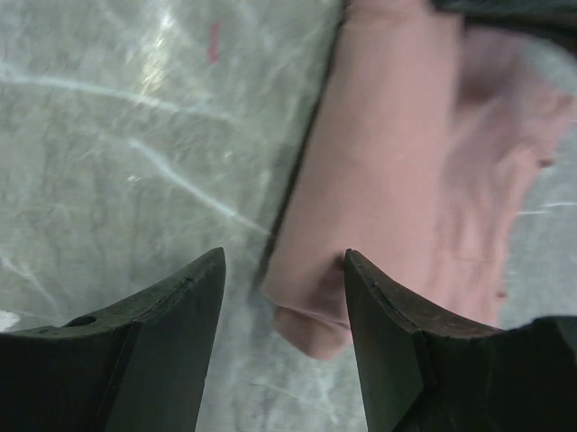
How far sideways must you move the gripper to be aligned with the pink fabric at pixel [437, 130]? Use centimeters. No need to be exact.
8 to the right

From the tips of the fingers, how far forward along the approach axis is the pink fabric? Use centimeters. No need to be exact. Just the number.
7

